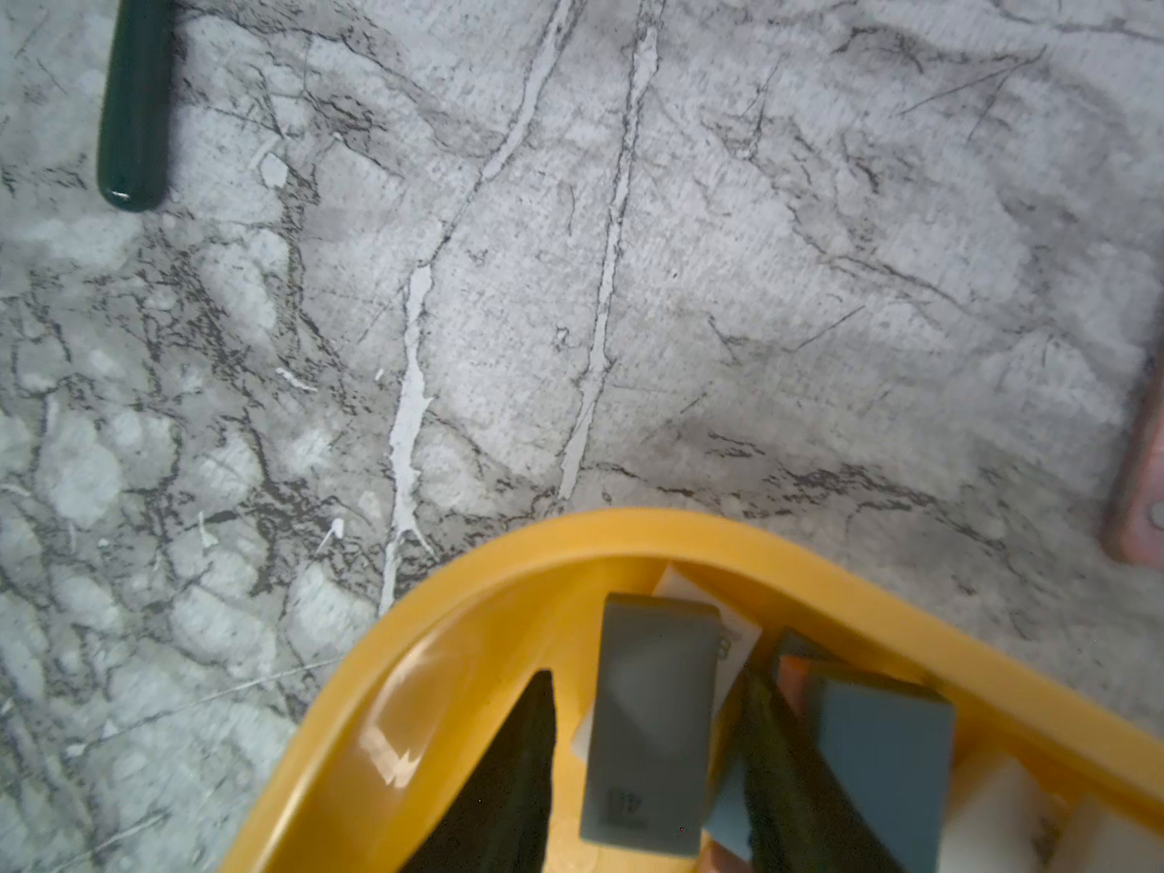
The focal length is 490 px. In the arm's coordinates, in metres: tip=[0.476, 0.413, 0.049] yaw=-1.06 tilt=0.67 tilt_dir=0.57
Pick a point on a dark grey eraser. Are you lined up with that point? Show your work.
Dark grey eraser: at (660, 638)
Going straight down, the gripper lands at: (655, 696)
Error right in the image ≈ 0.001 m
Error up in the image ≈ 0.011 m
Image right, in the arm's axes = (cos(yaw), sin(yaw)) = (cos(-1.06), sin(-1.06)) = (0.489, -0.872)
Image up, in the arm's axes = (-sin(yaw), cos(yaw)) = (0.872, 0.489)
Move = error right × image right + error up × image up = 0.001 × (0.489, -0.872) + 0.011 × (0.872, 0.489) = (0.010, 0.005) m
Goal = tip + move = (0.476, 0.413) + (0.010, 0.005) = (0.486, 0.418) m
Distance to move = √(0.010² + 0.005²) = 0.011 m
Lined up (within 0.02 m)? 0.011 < 0.02, so yes
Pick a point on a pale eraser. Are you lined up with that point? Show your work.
Pale eraser: at (743, 644)
Going straight down, the gripper lands at: (655, 696)
Error right in the image ≈ 0.019 m
Error up in the image ≈ 0.008 m
Image right, in the arm's axes = (cos(yaw), sin(yaw)) = (cos(-1.06), sin(-1.06)) = (0.489, -0.872)
Image up, in the arm's axes = (-sin(yaw), cos(yaw)) = (0.872, 0.489)
Move = error right × image right + error up × image up = 0.019 × (0.489, -0.872) + 0.008 × (0.872, 0.489) = (0.016, -0.013) m
Goal = tip + move = (0.476, 0.413) + (0.016, -0.013) = (0.492, 0.400) m
Distance to move = √(0.016² + (-0.013)²) = 0.021 m
Lined up (within 0.02 m)? 0.021 ≥ 0.02, so no
